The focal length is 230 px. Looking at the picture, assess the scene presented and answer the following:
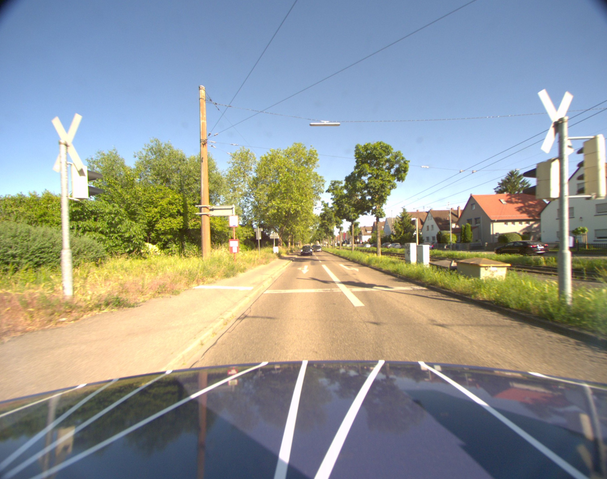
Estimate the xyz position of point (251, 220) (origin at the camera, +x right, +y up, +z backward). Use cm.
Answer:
(-902, 322, -3942)

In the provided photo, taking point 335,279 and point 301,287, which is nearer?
point 301,287

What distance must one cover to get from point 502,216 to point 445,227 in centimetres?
1480

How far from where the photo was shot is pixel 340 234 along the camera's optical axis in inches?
1483

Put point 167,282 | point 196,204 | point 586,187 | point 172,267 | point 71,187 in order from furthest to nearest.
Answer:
point 196,204, point 172,267, point 167,282, point 71,187, point 586,187

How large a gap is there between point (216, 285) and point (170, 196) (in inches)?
511

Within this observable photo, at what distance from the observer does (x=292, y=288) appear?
9.03 meters

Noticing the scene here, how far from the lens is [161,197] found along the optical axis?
55.5ft

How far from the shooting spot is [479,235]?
3984 centimetres

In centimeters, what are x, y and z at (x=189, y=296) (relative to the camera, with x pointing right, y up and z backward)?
(-356, -178, -705)

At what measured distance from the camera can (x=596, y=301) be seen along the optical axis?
5030 mm

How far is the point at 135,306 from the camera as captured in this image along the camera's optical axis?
547 cm

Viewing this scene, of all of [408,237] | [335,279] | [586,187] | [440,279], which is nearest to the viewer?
[586,187]

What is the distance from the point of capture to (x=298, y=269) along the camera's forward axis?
16.1m

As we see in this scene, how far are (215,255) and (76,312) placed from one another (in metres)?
8.04

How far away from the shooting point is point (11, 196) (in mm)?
13052

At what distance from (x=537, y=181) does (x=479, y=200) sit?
146ft

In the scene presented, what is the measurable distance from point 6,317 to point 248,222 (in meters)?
36.9

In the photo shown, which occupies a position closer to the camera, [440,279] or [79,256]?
[440,279]

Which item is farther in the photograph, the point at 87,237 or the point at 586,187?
the point at 87,237

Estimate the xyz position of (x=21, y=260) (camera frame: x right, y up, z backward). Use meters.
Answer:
(-9.30, -0.69, -7.51)

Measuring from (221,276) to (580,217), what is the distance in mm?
38579

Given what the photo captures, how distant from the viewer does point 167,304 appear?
19.9 feet
